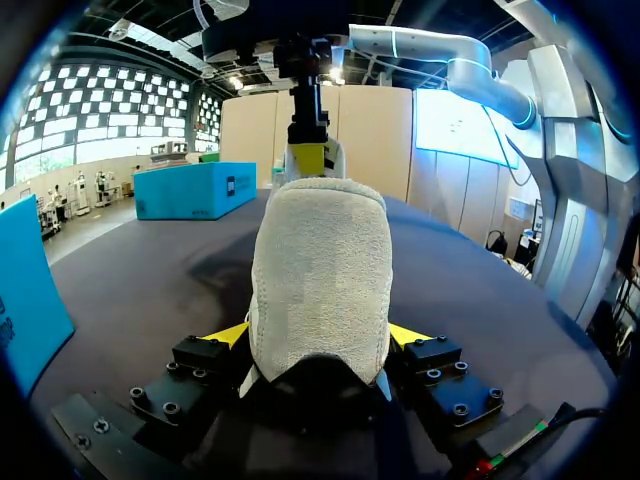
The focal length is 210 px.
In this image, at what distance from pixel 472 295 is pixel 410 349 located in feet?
0.694

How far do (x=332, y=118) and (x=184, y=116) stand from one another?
5.511 m

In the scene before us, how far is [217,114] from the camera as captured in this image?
17.877 feet

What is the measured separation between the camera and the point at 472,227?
2119 millimetres

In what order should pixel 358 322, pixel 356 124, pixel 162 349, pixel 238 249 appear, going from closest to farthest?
pixel 358 322, pixel 162 349, pixel 238 249, pixel 356 124

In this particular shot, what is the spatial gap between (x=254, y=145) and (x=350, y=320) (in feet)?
8.896

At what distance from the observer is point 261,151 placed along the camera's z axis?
2.348m

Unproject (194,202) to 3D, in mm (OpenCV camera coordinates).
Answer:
(-305, -104, 450)

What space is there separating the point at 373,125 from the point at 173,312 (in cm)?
233.4

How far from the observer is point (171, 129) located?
4299mm

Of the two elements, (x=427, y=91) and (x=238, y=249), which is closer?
(x=238, y=249)

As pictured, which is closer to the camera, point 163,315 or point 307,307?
point 307,307

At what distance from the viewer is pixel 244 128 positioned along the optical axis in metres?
2.277

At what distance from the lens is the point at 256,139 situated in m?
2.305

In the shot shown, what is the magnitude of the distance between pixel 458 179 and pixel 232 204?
2451mm

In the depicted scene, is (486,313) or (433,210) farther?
(433,210)

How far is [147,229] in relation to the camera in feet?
1.274

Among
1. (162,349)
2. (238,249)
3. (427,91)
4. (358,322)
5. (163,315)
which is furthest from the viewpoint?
(427,91)

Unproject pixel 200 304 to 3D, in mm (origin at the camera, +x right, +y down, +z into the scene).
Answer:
(-118, 60, 182)

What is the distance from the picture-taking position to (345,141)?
2.065 m

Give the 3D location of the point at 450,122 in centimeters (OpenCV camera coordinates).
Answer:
(122.4, -113.4, 143.3)

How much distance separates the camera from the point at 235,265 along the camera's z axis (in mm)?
266

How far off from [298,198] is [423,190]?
7.766 feet
